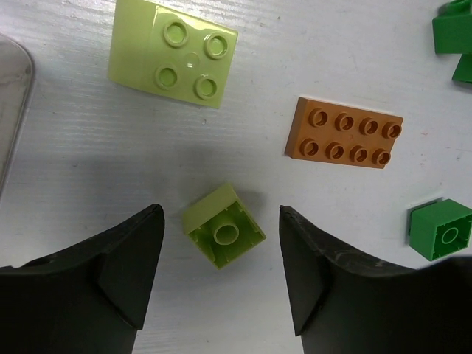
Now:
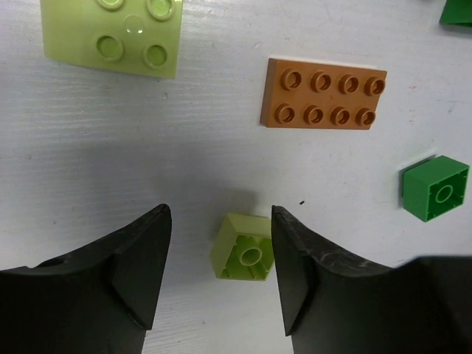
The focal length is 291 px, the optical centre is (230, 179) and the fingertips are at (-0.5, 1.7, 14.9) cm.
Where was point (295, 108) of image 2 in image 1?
[319, 144]
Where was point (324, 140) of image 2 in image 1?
[341, 175]
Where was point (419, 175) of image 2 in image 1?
[426, 215]
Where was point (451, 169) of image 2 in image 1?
[458, 213]
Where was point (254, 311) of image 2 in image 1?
[254, 333]
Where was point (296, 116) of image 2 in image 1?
[319, 151]
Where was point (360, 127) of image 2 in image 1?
[375, 165]
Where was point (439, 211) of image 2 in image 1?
[444, 251]
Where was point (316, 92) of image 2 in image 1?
[339, 131]
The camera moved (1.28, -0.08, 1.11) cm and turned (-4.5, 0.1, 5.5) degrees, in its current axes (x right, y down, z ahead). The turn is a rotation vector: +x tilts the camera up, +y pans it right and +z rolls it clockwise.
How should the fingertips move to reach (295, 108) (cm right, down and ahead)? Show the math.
In image 1: (319, 144)
Lens distortion: small
Without the rotation = (319, 144) rotated by (4.5, -0.1, -5.5) degrees = (315, 112)
Disparity in x = 315 - 295 = 20 px
Pixels from centre = 315 - 230 = 85 px
Depth = (focal length * move right - pixels from centre * move ahead) / disparity = (291 * 1.28 - 85 * 1.11) / 20 = (372.48 - 94.35) / 20 = 278.13 / 20 = 13.9 cm
Right of the camera = (x - centre x) * depth / focal length = (295 - 230) * 13.9 / 291 = 3.1 cm
Down from the camera = (y - centre y) * depth / focal length = (108 - 179) * 13.9 / 291 = -3.4 cm
From the fingertips = (right, down, depth) - fingertips = (3.1, -3.4, 13.9) - (-0.5, 1.7, 14.9) = (3.6, -5.1, -1.0) cm
Would closing now pinch that exact spot? no
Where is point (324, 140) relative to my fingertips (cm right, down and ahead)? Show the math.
In image 1: (341, 175)
Lens distortion: small, but the shift is too small to rely on once the turn is undone
Depth by eye: about 16.6 cm
Right of the camera = (x - centre x) * depth / focal length = (324 - 230) * 16.6 / 291 = 5.4 cm
Down from the camera = (y - centre y) * depth / focal length = (140 - 179) * 16.6 / 291 = -2.2 cm
From the fingertips = (right, down, depth) - fingertips = (5.4, -2.2, 16.6) - (-0.5, 1.7, 14.9) = (5.9, -3.9, 1.7) cm
Would closing now pinch that exact spot? no
